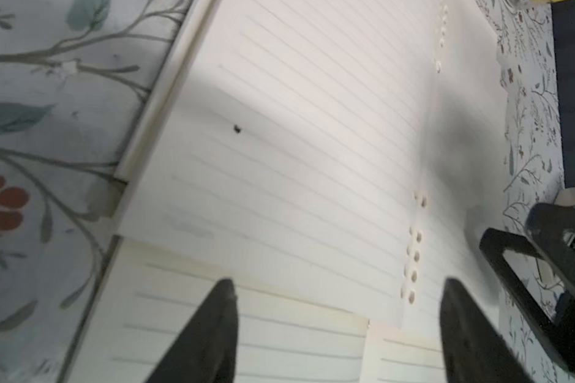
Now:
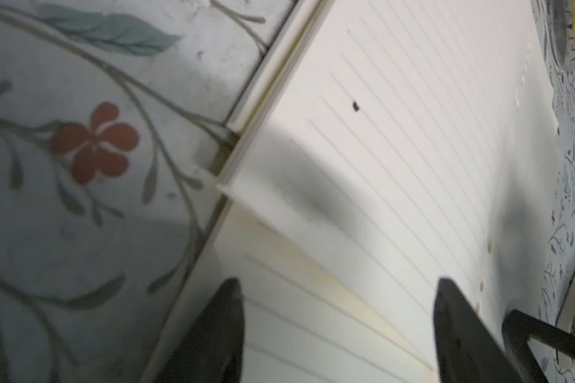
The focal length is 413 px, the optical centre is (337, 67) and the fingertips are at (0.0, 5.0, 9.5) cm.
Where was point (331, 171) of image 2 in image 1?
[220, 190]
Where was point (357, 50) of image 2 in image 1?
[232, 79]
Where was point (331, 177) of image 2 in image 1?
[220, 195]
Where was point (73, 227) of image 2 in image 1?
out of view
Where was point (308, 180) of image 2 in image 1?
[196, 204]
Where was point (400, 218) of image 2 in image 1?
[303, 209]
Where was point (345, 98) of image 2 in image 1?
[224, 125]
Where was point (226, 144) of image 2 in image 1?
[116, 179]
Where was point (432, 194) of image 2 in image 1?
[336, 173]
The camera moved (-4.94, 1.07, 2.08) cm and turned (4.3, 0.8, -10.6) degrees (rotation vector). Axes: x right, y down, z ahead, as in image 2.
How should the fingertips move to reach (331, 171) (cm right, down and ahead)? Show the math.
Match in image 1: (220, 190)
Lens distortion: small
Corrected for the turn = (220, 190) rotated by (-4.3, -0.8, 10.6) degrees = (187, 200)
Parallax in x = 187 - 331 = -144 px
Pixels from centre = 187 - 337 = -150 px
Depth = (focal length · move right - pixels from centre · move ahead) / parallax = (413 · (-4.94) - (-150) · 2.08) / (-144) = (-2040.22 - (-312)) / (-144) = -1728.22 / (-144) = 12.0 cm
Right of the camera ≈ -0.2 cm
Down from the camera ≈ 2.8 cm
Offset = (right, down, depth) - fingertips = (-0.2, 2.8, 12.0) - (0.0, 5.0, 9.5) = (-0.2, -2.2, 2.5) cm
Between the fingers? no
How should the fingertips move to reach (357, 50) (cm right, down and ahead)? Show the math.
Match in image 1: (232, 79)
Lens distortion: small
Corrected for the turn = (232, 79) rotated by (-4.3, -0.8, 10.6) degrees = (222, 90)
Parallax in x = 222 - 357 = -135 px
Pixels from centre = 222 - 337 = -115 px
Depth = (focal length · move right - pixels from centre · move ahead) / parallax = (413 · (-4.94) - (-115) · 2.08) / (-135) = (-2040.22 - (-239.2)) / (-135) = -1801.02 / (-135) = 13.3 cm
Right of the camera = (x - centre x) · depth / focal length = (357 - 337) · 13.3 / 413 = 0.6 cm
Down from the camera = (y - centre y) · depth / focal length = (50 - 67) · 13.3 / 413 = -0.5 cm
Offset = (right, down, depth) - fingertips = (0.6, -0.5, 13.3) - (0.0, 5.0, 9.5) = (0.6, -5.5, 3.8) cm
Between the fingers? no
